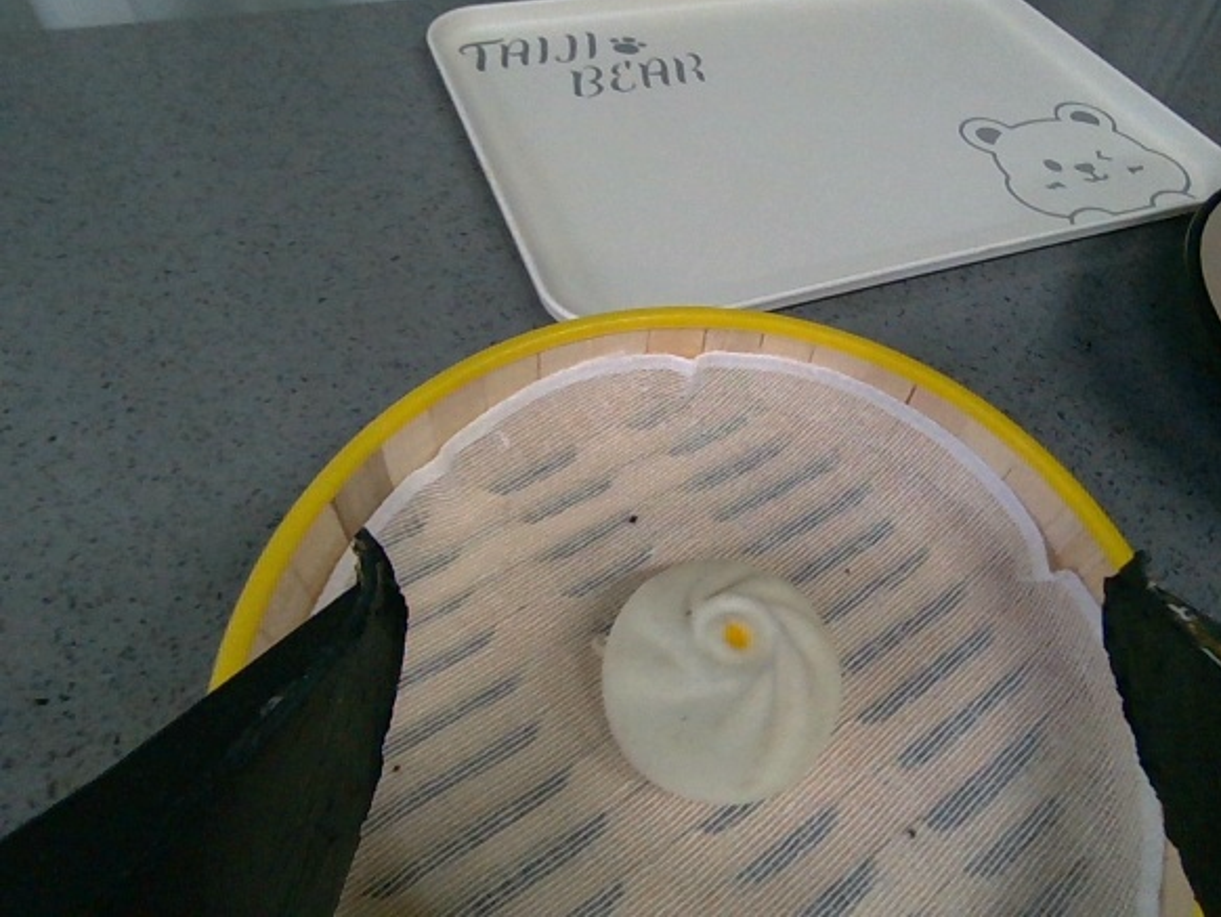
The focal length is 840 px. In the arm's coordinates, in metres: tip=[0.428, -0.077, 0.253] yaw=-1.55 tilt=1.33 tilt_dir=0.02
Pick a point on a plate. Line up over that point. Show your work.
Plate: pixel (770, 141)
Going straight down, the gripper lands at: (695, 906)
Error right in the image: about 0.044 m
Error up in the image: about 0.352 m
Image right, in the arm's axes = (cos(yaw), sin(yaw)) = (cos(-1.55), sin(-1.55)) = (0.021, -1.000)
Image up, in the arm's axes = (-sin(yaw), cos(yaw)) = (1.000, 0.021)
Move = error right * image right + error up * image up = 0.044 * (0.021, -1.000) + 0.352 * (1.000, 0.021) = (0.353, -0.037) m
Target = tip + move = (0.428, -0.077) + (0.353, -0.037) = (0.781, -0.114) m
Distance to move = sqrt(0.353^2 + (-0.037)^2) = 0.355 m
Lined up already (within 0.02 m)? 0.355 >= 0.02, so no
